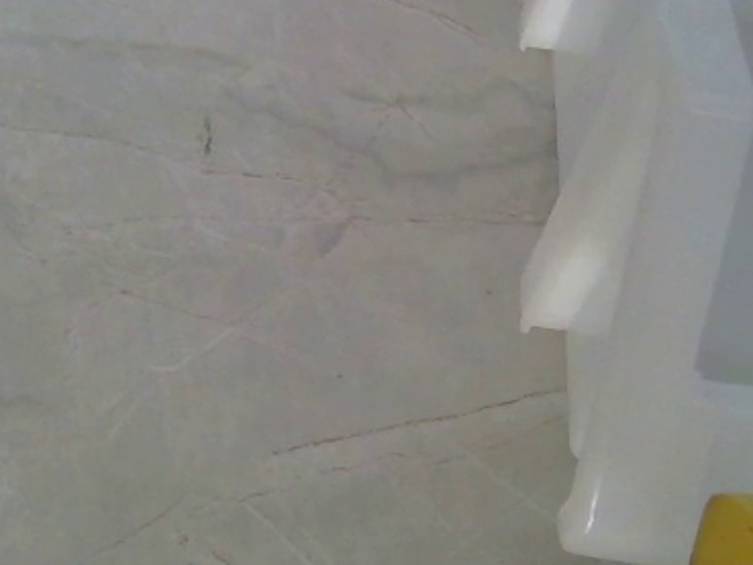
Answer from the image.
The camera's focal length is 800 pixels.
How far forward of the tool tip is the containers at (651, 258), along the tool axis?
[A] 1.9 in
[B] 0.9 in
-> B
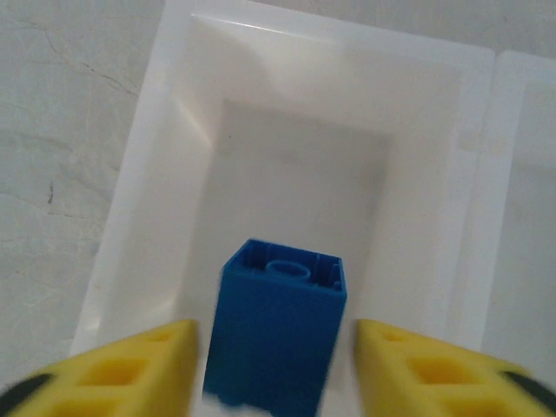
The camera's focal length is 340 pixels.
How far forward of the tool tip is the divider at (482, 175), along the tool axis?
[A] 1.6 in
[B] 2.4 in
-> A
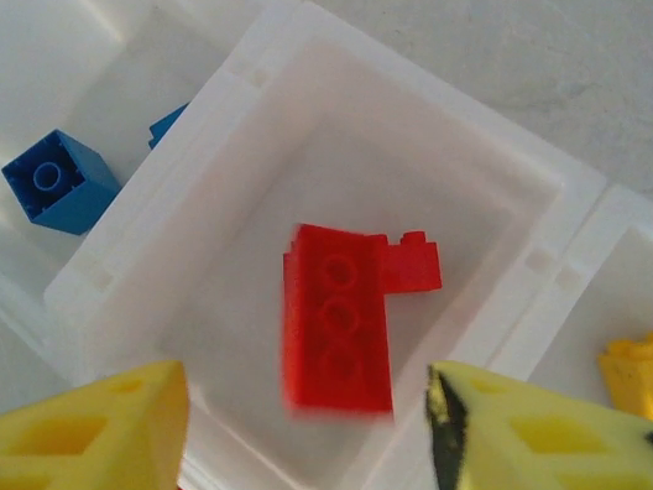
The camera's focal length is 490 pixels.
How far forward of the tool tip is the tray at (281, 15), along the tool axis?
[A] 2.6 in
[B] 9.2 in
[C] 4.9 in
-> C
